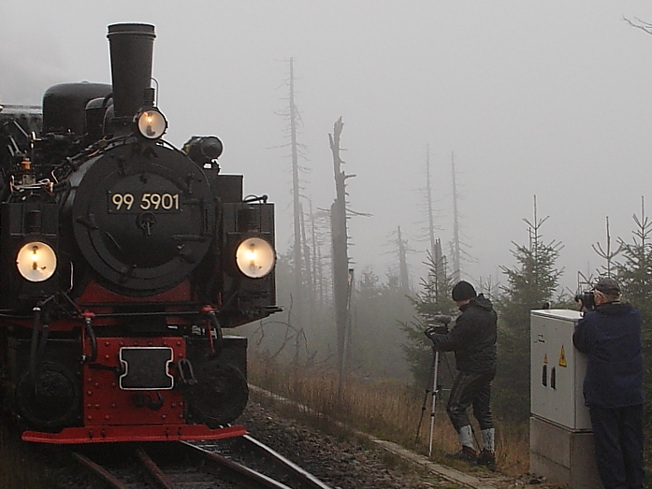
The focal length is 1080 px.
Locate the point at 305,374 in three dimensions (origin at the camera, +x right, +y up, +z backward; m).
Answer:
(-0.38, -2.35, -19.51)

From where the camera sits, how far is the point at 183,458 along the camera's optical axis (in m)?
9.06

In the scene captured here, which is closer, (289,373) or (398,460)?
(398,460)

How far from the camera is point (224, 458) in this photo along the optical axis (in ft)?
28.0

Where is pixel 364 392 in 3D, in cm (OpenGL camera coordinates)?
(58, -226, -1654)

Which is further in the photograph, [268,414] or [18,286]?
[268,414]

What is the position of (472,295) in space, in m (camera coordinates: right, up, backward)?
(1.32, -0.46, -9.80)

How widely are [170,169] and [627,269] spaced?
785cm

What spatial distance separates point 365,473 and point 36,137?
4481 millimetres

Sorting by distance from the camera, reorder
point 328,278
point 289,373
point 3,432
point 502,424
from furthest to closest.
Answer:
point 328,278, point 289,373, point 502,424, point 3,432

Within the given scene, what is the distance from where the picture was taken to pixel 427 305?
1842 centimetres

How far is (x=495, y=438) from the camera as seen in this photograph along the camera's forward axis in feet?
37.9

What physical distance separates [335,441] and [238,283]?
2105mm

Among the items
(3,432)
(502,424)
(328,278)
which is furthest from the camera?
(328,278)

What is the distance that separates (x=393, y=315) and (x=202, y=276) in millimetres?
28286

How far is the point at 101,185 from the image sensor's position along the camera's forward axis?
861 centimetres

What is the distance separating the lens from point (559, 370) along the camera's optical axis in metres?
8.28

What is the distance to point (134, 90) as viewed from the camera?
9.00m

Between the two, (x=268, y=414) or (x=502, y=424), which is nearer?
(x=268, y=414)

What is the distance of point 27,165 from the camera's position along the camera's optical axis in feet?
28.9

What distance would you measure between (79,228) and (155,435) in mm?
1762

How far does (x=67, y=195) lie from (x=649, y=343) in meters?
5.91

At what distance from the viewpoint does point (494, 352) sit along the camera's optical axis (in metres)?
9.55
